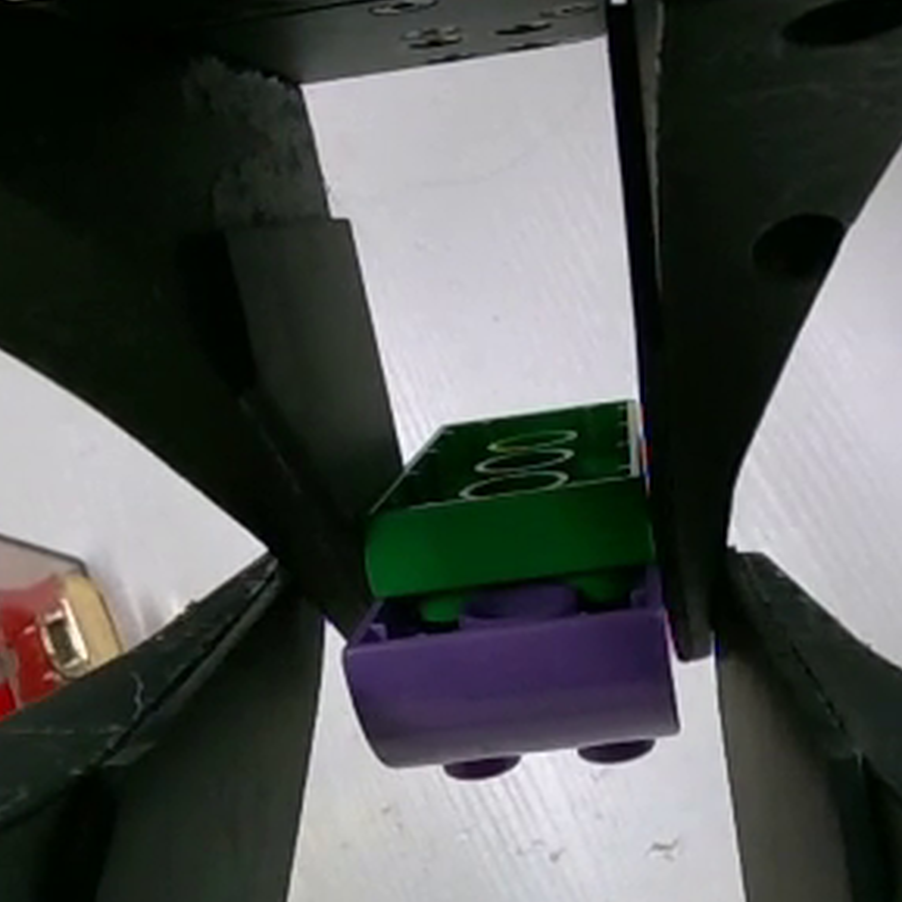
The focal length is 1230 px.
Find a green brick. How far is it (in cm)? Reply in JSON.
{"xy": [507, 497], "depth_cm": 13.4}
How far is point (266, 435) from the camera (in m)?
0.115
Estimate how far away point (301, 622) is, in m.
0.139
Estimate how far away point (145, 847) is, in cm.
8.9
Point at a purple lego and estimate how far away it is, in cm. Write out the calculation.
Location: (541, 669)
Edge pixels: (355, 699), (668, 661)
Size in pixels = √((668 - 355)² + (699 - 661)²) = 315 px
Actual size ≈ 3.2 cm
Distance = focal length × actual size / size in pixels = 1230 × 3.2 / 315 = 12.5 cm
